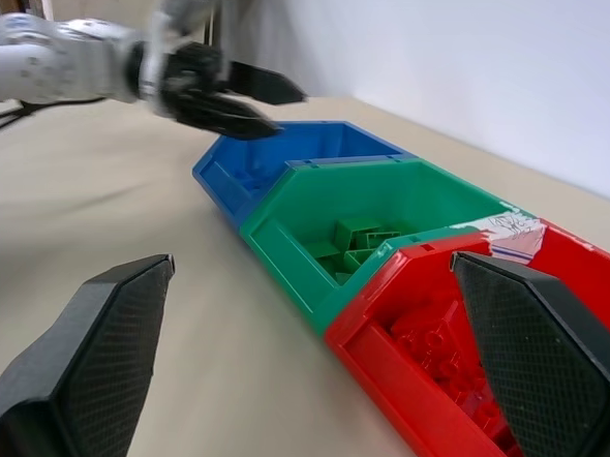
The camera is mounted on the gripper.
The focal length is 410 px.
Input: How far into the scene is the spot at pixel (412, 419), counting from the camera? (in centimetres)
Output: approximately 19 centimetres
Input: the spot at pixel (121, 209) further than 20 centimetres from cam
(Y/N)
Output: Y
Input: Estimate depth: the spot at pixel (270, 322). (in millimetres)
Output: approximately 270 millimetres
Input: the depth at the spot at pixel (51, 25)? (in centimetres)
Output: approximately 30 centimetres
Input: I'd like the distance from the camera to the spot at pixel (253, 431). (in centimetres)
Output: approximately 20 centimetres
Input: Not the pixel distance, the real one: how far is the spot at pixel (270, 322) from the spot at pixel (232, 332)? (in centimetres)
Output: approximately 3 centimetres
